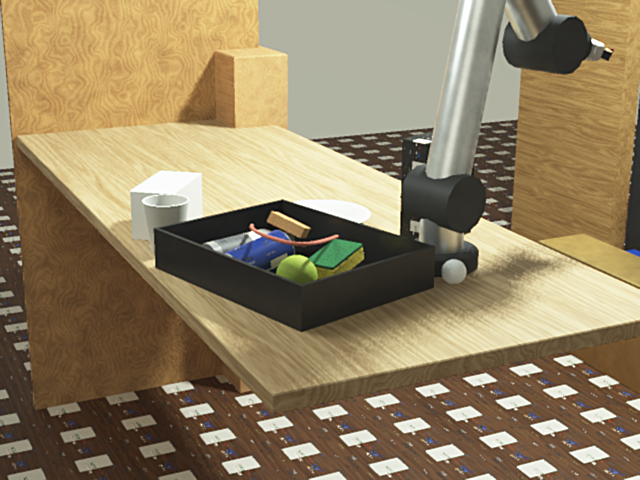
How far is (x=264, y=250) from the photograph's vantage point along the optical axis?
5.866ft

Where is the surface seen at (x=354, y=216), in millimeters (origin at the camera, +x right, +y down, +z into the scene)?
(71, -49, 2192)

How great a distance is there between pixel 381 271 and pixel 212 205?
0.688 meters

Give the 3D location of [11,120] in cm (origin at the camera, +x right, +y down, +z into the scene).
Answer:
(-86.2, -33.4, 296.3)

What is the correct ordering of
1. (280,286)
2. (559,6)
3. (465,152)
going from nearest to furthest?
(280,286) < (465,152) < (559,6)

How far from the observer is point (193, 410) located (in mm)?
3235

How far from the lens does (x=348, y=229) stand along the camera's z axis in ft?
6.361

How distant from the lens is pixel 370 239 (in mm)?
1900

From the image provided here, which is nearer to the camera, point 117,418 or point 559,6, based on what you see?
point 117,418

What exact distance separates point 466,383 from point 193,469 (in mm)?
990

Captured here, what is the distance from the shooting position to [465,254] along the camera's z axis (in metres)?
1.878

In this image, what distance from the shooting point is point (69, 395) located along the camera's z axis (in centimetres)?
326.8

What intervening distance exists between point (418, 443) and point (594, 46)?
143.4 centimetres

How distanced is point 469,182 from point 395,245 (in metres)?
0.168

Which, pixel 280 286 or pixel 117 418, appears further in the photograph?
pixel 117 418

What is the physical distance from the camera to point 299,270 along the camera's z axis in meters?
1.712

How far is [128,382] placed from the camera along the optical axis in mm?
3343
